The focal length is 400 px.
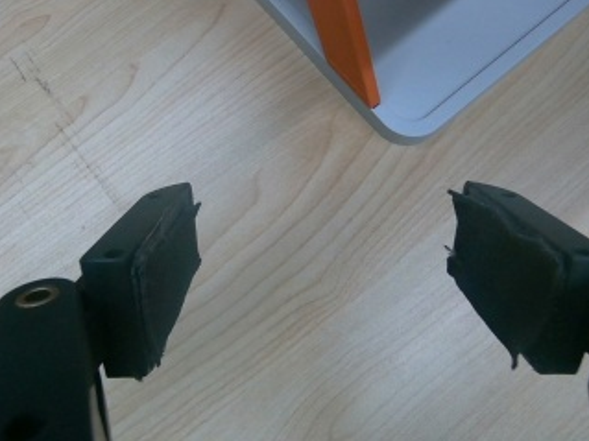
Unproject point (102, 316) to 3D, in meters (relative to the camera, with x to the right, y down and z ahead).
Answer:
(-0.036, 0.018, 0.075)

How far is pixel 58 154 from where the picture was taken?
0.221 m

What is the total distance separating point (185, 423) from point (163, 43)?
209 mm

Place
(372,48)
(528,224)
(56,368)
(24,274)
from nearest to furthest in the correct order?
(56,368)
(528,224)
(24,274)
(372,48)

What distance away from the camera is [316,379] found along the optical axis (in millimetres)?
201

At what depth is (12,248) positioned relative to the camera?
0.210m

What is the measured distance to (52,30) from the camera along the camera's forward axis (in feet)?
0.775

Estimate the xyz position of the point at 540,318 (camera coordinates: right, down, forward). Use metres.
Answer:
(0.047, 0.019, 0.075)

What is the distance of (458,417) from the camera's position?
0.198 metres

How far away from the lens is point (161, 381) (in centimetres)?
19.9

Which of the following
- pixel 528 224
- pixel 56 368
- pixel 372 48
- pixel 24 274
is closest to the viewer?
pixel 56 368

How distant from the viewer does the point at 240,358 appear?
202 millimetres

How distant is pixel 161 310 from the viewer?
0.270ft

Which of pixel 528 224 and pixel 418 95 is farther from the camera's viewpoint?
pixel 418 95

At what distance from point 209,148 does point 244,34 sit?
7.5 centimetres

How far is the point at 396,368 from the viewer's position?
0.203m

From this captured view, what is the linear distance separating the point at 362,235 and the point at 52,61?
204 mm

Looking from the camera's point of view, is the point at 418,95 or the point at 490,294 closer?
the point at 490,294

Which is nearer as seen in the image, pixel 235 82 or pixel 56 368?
pixel 56 368

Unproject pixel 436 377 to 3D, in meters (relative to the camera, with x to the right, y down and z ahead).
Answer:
(0.072, 0.080, 0.202)

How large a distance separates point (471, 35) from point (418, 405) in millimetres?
209

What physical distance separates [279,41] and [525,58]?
0.483 feet

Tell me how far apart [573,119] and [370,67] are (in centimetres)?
13.2
